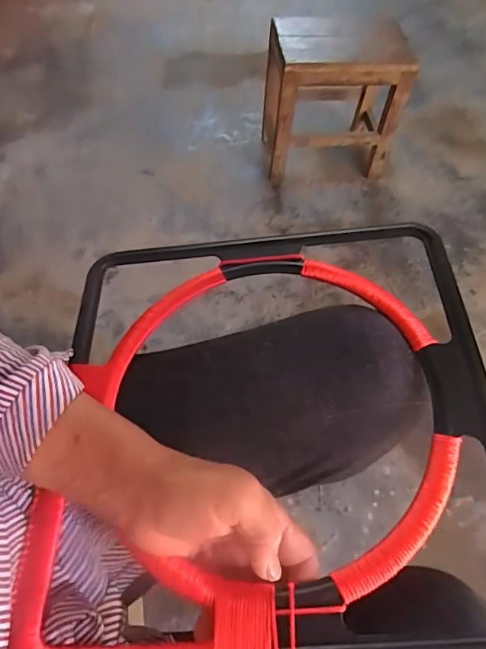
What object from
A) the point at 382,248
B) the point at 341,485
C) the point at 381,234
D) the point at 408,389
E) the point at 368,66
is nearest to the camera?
the point at 408,389

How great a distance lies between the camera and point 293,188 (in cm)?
106.0

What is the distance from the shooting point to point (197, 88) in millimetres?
1401

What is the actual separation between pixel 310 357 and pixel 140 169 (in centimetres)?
93.6

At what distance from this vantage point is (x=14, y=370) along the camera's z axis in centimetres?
30.7

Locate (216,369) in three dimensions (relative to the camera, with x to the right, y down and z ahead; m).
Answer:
(-0.020, 0.035, 0.357)

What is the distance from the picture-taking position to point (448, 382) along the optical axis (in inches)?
13.45

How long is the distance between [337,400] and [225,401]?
8.2 centimetres

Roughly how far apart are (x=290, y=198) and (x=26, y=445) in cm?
88.8

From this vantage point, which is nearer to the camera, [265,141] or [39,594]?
[39,594]

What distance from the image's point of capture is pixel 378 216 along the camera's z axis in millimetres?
1032

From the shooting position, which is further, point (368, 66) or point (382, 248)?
point (382, 248)

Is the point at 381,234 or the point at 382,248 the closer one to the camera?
the point at 381,234

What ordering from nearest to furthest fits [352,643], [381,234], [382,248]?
[352,643]
[381,234]
[382,248]

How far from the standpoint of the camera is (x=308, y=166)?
109.1 centimetres

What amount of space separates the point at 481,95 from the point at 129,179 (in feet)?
3.610

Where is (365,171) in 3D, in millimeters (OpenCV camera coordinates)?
(298, -371, 1090)

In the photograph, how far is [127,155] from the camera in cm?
112.7

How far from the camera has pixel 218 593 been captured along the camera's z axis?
0.946 feet

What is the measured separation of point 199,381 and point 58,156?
3.296ft

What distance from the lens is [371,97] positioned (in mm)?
1080

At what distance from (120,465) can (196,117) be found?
118.7 centimetres

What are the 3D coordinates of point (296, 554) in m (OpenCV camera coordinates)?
(0.034, 0.147, 0.295)
